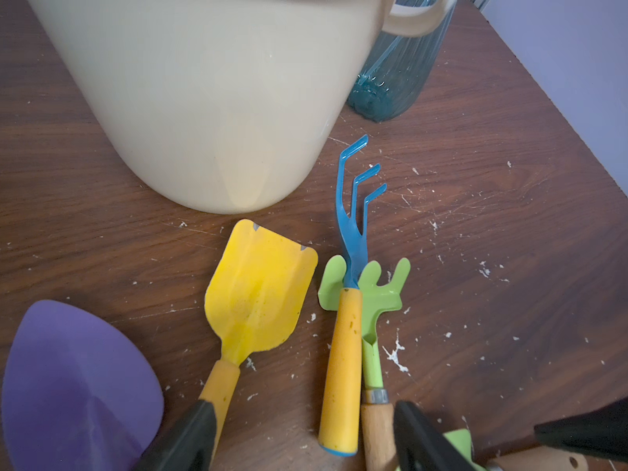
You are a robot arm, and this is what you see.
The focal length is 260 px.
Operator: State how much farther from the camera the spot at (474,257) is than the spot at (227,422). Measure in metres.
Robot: 0.129 metres.
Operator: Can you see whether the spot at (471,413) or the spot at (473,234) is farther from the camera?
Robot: The spot at (473,234).
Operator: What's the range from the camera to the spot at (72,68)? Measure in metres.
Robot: 0.122 metres.
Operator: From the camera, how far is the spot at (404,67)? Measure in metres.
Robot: 0.290 metres.
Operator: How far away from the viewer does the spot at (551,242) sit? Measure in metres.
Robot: 0.343 metres.
